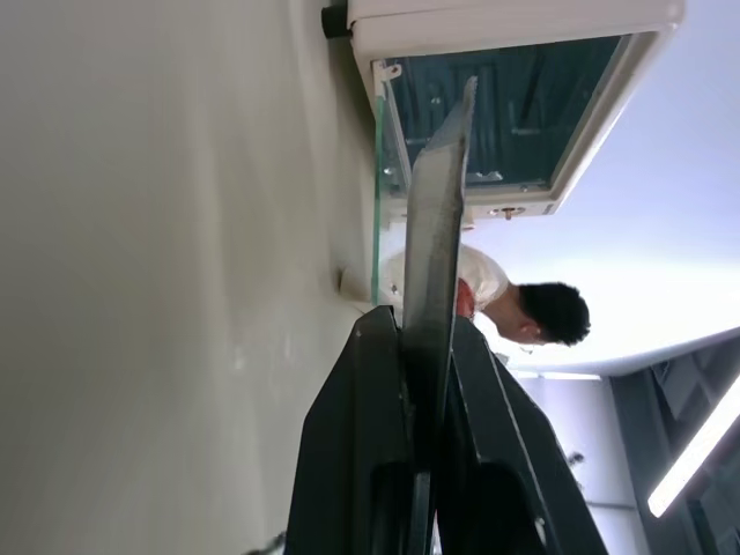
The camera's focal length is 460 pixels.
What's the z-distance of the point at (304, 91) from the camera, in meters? 0.235 meters
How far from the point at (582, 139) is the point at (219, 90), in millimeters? 400 millimeters
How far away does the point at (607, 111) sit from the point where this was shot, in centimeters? 38.5 centimeters
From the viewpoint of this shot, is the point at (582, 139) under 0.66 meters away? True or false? True
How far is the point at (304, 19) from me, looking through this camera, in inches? 9.4 inches
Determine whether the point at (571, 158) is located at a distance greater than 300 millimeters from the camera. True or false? True
